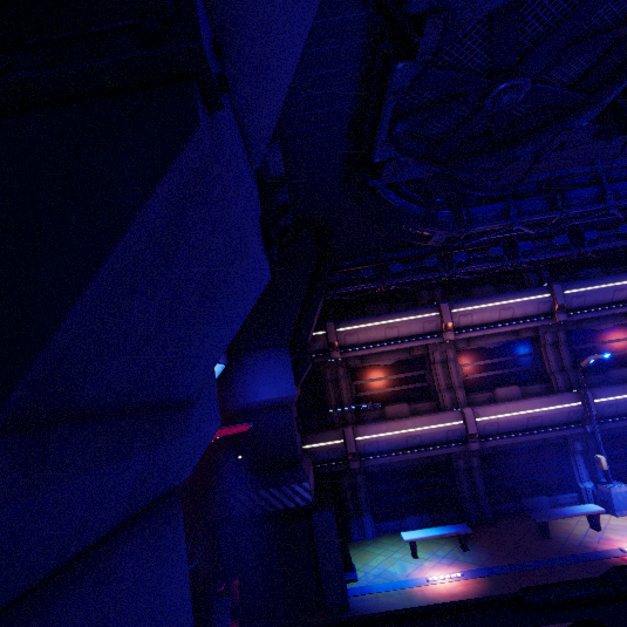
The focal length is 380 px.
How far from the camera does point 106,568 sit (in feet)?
5.54

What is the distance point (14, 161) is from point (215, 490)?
13.3 meters

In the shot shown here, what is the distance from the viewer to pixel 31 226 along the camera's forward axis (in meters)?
1.05

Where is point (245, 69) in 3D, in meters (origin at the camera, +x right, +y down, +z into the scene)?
(-0.38, -1.35, 2.11)

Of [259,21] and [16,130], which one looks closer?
[16,130]

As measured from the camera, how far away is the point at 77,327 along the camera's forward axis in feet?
3.48

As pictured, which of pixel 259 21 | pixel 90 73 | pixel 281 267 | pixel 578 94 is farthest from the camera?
pixel 281 267

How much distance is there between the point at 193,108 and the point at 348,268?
13.9 meters

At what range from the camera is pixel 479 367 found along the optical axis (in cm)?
1750

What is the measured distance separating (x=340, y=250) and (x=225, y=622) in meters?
14.2

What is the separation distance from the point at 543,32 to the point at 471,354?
13.3 m

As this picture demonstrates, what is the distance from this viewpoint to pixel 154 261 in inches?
48.9

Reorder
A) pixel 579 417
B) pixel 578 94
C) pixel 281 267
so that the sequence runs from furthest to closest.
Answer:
pixel 579 417 → pixel 281 267 → pixel 578 94

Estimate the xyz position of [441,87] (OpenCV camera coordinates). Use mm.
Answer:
(2332, -4144, 7075)

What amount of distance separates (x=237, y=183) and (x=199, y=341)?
0.86 metres

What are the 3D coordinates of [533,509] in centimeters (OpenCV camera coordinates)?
(929, 829, 1599)

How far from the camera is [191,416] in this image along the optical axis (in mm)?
2459

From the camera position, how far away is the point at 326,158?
10398 mm

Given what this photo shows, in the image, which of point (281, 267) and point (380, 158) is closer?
point (380, 158)

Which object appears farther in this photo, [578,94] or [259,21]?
[578,94]

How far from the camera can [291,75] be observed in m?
2.93

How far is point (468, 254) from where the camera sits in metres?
14.7

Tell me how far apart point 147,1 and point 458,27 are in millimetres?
6299
